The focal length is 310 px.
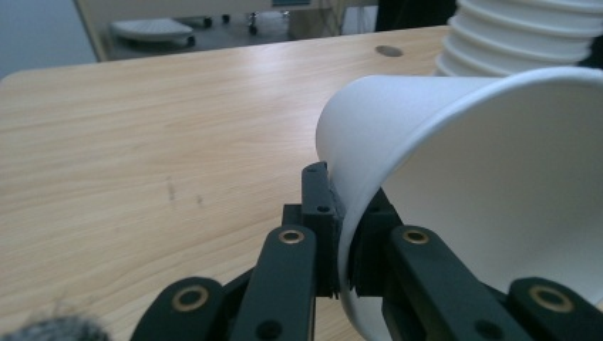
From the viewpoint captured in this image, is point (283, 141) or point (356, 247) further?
point (283, 141)

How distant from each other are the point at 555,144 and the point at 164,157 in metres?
0.29

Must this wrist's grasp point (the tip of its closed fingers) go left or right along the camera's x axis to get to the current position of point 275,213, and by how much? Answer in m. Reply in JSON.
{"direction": "left", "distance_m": 0.032}

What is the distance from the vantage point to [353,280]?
84 millimetres

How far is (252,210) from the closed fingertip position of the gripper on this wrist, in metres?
0.15

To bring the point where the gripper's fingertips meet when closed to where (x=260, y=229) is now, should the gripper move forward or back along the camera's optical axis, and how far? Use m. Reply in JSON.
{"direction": "forward", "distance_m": 0.131}

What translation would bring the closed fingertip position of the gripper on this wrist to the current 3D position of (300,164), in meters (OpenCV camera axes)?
(-0.011, -0.014, 0.193)

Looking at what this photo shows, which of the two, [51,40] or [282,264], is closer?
[282,264]

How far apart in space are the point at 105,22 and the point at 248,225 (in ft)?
4.79

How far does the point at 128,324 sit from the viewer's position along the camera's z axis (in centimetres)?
18.6

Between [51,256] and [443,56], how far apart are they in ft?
1.04

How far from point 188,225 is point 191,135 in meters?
0.12

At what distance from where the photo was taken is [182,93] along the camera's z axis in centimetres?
38.7

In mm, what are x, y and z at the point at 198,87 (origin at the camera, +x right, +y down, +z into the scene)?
(-134, -108, 399)

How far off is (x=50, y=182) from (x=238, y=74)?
258 mm

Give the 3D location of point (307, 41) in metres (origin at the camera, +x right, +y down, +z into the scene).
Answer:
(0.011, -0.227, 0.543)

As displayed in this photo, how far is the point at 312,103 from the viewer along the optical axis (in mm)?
392

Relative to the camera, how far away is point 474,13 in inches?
7.72

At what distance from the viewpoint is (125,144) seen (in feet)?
1.00

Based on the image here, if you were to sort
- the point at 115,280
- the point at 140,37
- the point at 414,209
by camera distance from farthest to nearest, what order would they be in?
the point at 140,37
the point at 115,280
the point at 414,209

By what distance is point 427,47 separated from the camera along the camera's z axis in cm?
57.1

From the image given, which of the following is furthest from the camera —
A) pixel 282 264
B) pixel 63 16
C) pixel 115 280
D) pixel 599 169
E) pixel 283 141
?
pixel 63 16

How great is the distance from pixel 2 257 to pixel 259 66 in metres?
0.36

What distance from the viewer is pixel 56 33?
119.3 centimetres

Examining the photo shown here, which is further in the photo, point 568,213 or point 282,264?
point 568,213

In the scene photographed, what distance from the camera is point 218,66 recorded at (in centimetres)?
44.9

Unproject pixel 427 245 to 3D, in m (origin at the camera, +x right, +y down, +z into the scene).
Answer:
(0.028, 0.017, 0.069)
